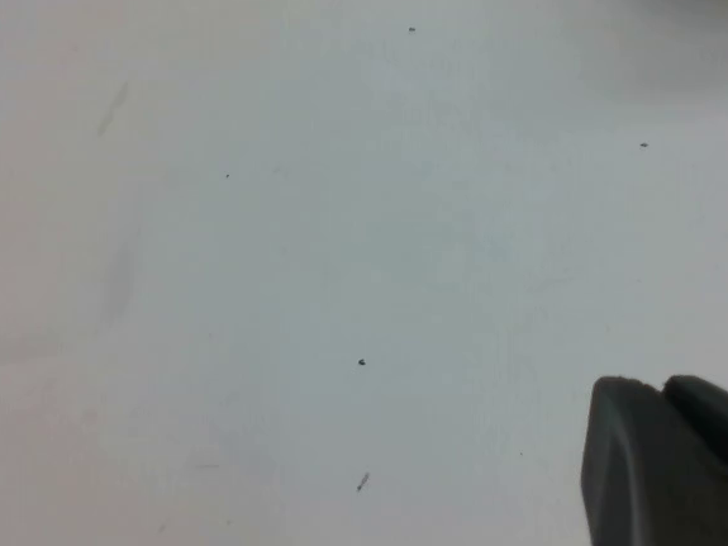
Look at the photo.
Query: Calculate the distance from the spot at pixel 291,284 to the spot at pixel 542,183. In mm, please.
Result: 122 millimeters
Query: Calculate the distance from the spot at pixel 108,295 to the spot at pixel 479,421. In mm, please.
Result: 184 millimeters
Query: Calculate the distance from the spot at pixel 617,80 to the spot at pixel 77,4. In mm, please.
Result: 449 millimeters
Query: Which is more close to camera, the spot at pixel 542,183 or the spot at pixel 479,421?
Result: the spot at pixel 479,421
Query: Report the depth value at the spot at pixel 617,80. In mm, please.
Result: 397 millimeters
